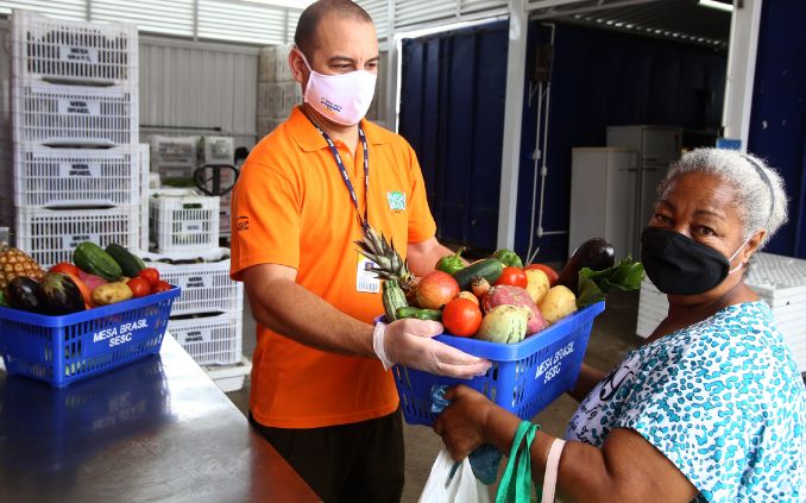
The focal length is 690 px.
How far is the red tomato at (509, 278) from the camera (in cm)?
165.5
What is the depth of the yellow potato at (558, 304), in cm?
162.9
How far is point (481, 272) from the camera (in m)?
1.646
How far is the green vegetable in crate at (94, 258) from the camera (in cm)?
238.1
